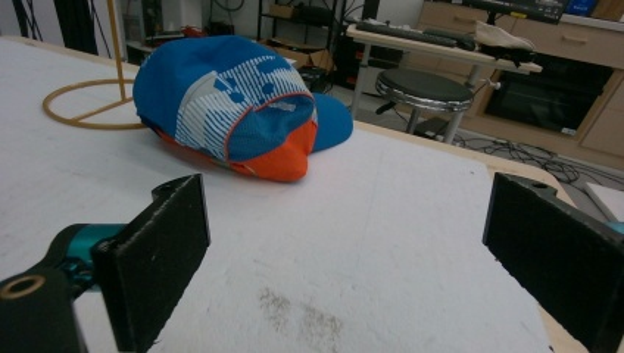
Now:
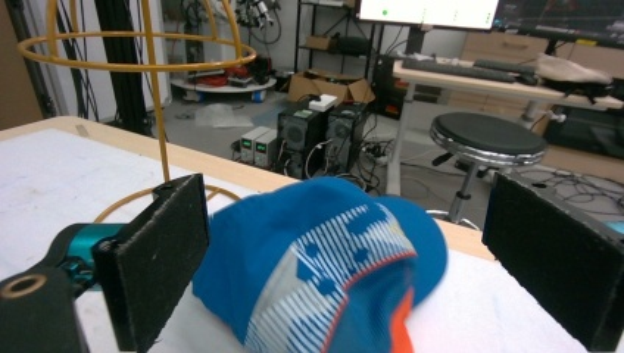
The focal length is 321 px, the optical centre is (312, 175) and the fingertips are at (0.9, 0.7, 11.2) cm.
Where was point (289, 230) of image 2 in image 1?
[212, 64]
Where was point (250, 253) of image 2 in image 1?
[179, 67]
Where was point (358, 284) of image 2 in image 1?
[265, 110]
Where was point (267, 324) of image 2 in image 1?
[189, 111]
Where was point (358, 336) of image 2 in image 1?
[259, 131]
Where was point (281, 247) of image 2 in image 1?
[205, 70]
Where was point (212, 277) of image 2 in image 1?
[152, 94]
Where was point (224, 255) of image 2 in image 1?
[160, 73]
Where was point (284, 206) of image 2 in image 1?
[208, 46]
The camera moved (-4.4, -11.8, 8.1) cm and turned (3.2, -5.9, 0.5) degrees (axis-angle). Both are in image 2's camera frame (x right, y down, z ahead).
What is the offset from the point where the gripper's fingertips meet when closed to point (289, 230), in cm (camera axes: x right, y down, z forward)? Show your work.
Match in image 1: (212, 64)
Lens distortion: small
Corrected for the turn = (212, 64) rotated by (-3.2, 5.9, -0.5) degrees = (248, 87)
Shift in y = 87 - 230 = -143 px
Pixels from centre = 87 - 175 = -88 px
Depth = (focal length * move down - pixels from centre * move ahead) / shift = (321 * (-11.8) - (-88) * 8.1) / (-143) = (-3787.8 - (-712.8)) / (-143) = -3075 / (-143) = 21.5 cm
Right of the camera = (x - centre x) * depth / focal length = (289 - 312) * 21.5 / 321 = -1.5 cm
Down from the camera = (y - centre y) * depth / focal length = (230 - 175) * 21.5 / 321 = 3.7 cm
From the fingertips = (right, down, depth) - fingertips = (-1.5, 3.7, 21.5) - (0.9, 0.7, 11.2) = (-2.4, 3.0, 10.3) cm
Would closing now pinch that exact spot? no
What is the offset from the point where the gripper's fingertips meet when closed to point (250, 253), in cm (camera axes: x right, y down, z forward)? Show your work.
Match in image 1: (179, 67)
Lens distortion: small
Corrected for the turn = (179, 67) rotated by (-3.2, 5.9, -0.5) degrees = (217, 91)
Shift in y = 91 - 253 = -162 px
Pixels from centre = 91 - 175 = -84 px
Depth = (focal length * move down - pixels from centre * move ahead) / shift = (321 * (-11.8) - (-84) * 8.1) / (-162) = (-3787.8 - (-680.4)) / (-162) = -3107.4 / (-162) = 19.2 cm
Right of the camera = (x - centre x) * depth / focal length = (250 - 312) * 19.2 / 321 = -3.7 cm
Down from the camera = (y - centre y) * depth / focal length = (253 - 175) * 19.2 / 321 = 4.7 cm
From the fingertips = (right, down, depth) - fingertips = (-3.7, 4.7, 19.2) - (0.9, 0.7, 11.2) = (-4.6, 4.0, 8.0) cm
Would closing now pinch that exact spot? no
